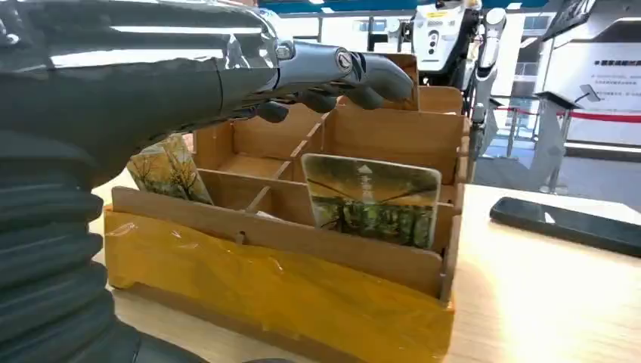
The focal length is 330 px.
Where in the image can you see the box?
[265,280]

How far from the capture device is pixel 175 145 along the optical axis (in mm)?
168

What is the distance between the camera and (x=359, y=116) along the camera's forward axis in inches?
9.44

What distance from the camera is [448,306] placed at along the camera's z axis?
0.404ft

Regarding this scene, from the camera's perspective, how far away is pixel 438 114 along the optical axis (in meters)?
0.217

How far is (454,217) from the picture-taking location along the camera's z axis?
0.137 m

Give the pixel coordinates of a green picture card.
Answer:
(373, 200)

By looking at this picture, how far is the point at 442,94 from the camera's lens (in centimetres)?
23.3

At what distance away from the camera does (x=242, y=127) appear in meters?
0.287
